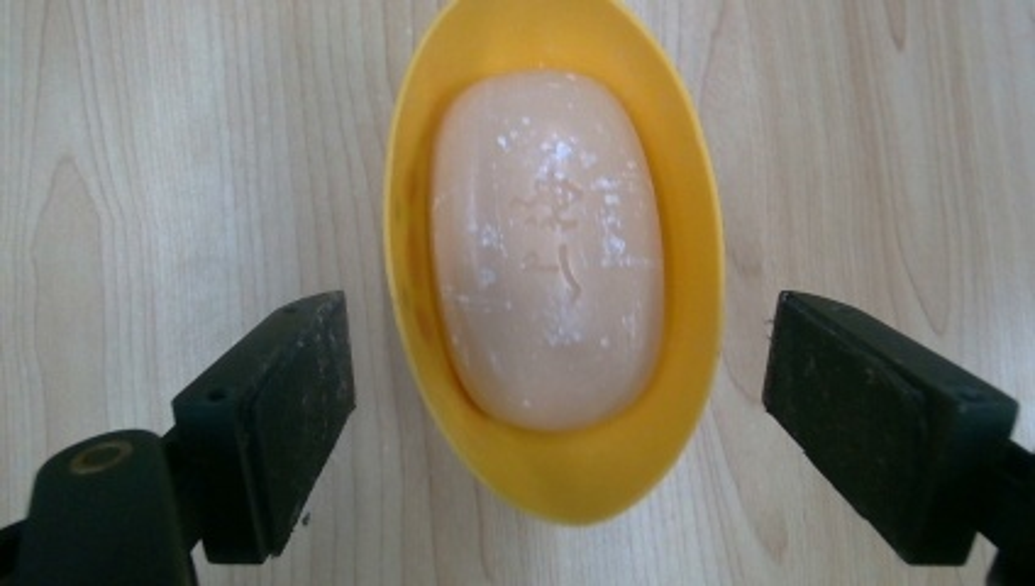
Do you know how wide the soap seen at (548, 260) is? Approximately 0.054 m
The soap seen at (548, 260): how long? Approximately 0.088 m
